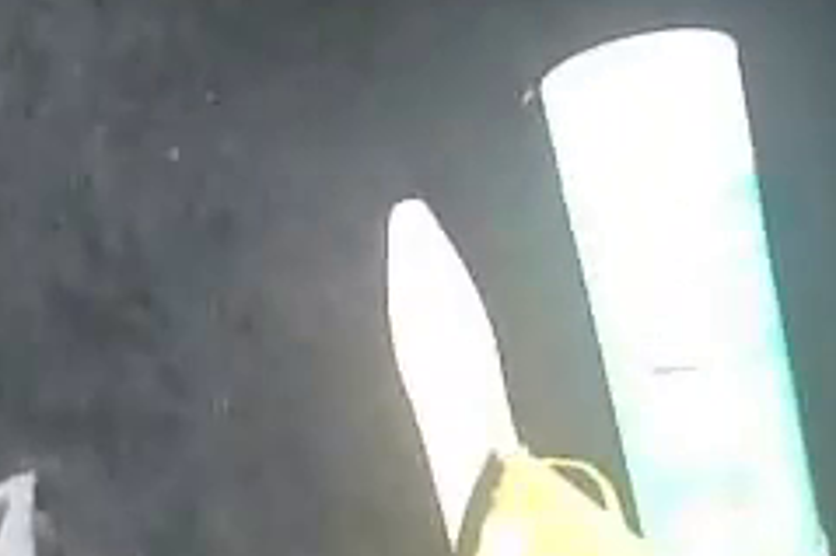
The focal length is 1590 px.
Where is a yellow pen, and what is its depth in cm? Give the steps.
Location: (442, 351)
Endpoints: (398, 376), (497, 351)
Size in pixels = sqrt((497 - 398)**2 + (376 - 351)**2) = 102 px
Real size ~ 1.2 cm
Depth = focal length * real size / size in pixels = 1590 * 1.2 / 102 = 18.7 cm
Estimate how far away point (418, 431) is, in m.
0.189
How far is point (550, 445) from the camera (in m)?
0.188
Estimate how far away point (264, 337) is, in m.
0.185
